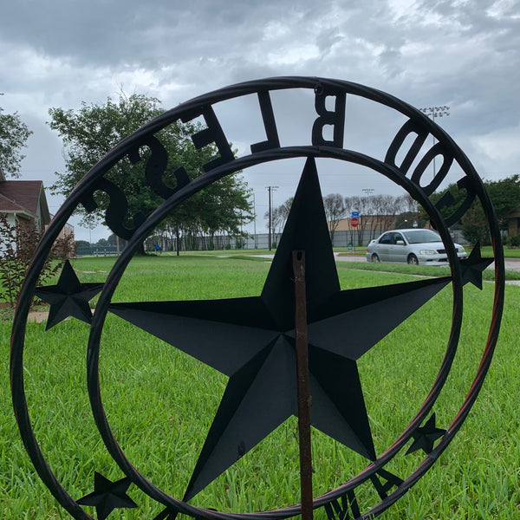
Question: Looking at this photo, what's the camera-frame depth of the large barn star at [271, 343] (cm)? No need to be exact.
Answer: 115

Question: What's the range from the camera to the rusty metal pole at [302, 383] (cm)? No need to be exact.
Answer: 111

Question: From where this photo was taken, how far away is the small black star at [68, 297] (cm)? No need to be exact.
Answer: 109

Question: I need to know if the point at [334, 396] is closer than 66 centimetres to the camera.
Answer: No.

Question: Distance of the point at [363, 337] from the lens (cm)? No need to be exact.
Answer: 121

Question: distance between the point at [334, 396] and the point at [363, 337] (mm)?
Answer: 115

